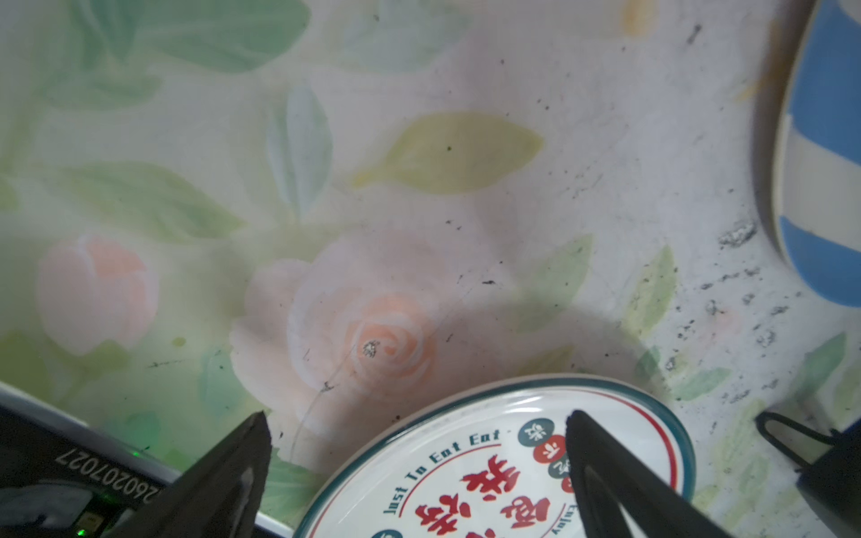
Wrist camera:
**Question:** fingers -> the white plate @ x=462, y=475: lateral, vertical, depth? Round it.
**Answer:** 2 cm to the right; 7 cm down; 3 cm forward

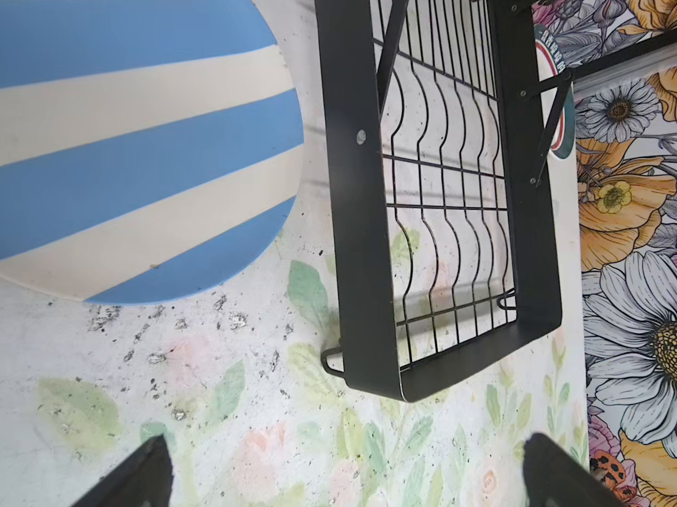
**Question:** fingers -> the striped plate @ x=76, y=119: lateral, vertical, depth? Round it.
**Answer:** 13 cm to the left; 6 cm up; 13 cm forward

